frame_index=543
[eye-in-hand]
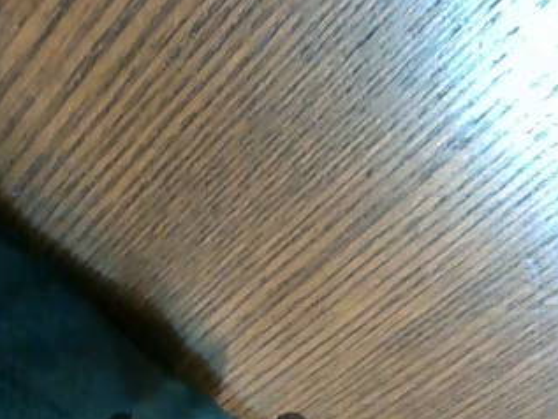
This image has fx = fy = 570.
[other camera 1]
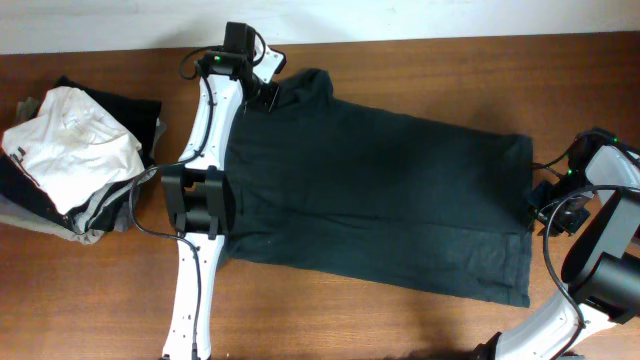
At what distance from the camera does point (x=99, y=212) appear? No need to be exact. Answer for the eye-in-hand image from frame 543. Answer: 8 cm
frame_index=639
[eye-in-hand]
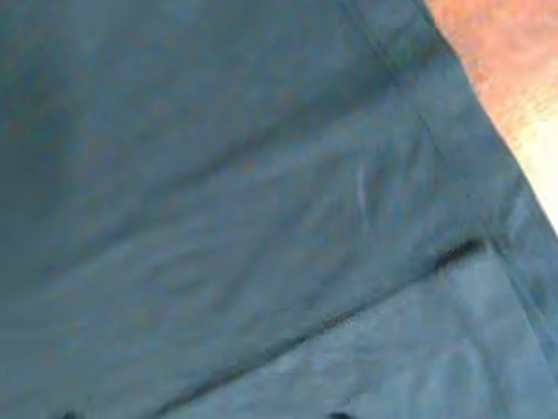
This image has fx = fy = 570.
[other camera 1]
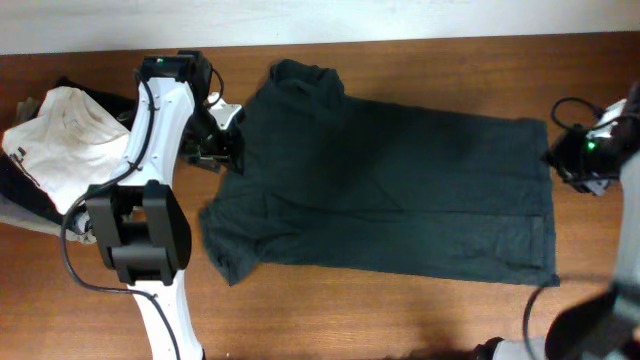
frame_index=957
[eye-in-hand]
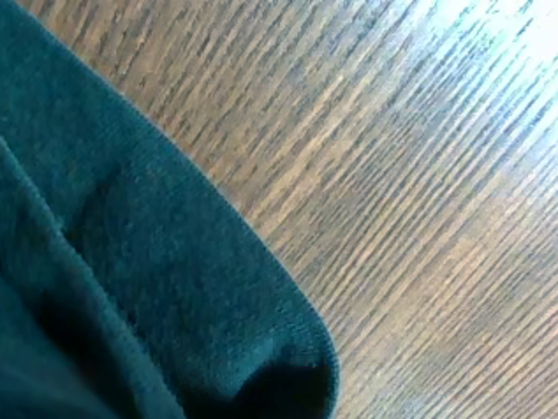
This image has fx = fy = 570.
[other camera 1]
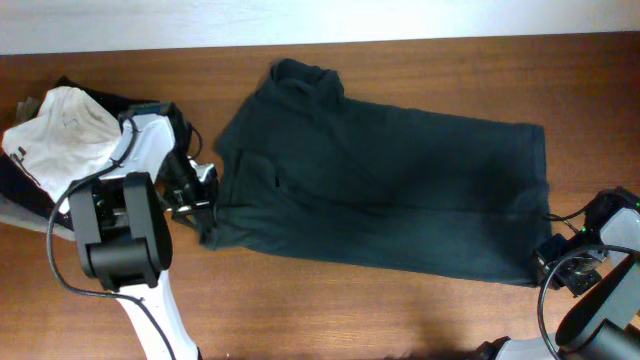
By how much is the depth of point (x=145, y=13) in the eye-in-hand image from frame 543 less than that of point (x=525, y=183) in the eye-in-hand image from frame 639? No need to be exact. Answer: 19 cm
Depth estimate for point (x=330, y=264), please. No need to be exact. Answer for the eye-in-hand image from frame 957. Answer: 11 cm
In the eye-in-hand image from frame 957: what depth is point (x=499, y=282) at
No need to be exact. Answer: 12 cm
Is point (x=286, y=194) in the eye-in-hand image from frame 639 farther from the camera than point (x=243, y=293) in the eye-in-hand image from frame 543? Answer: Yep
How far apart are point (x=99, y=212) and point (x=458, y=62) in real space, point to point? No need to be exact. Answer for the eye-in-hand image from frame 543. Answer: 5 cm
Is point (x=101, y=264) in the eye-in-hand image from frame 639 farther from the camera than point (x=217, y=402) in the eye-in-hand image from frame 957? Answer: Yep
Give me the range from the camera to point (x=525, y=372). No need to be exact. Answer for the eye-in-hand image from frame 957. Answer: 14 cm
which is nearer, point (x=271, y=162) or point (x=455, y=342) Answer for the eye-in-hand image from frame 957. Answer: Point (x=271, y=162)
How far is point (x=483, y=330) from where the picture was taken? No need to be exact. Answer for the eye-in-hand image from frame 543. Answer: 11 cm
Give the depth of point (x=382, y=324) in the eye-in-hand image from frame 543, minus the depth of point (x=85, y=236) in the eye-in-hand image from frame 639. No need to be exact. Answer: -20 cm
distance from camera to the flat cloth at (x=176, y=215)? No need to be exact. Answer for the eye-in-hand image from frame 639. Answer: 30 cm
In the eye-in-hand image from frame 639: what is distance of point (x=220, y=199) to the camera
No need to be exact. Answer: 29 cm
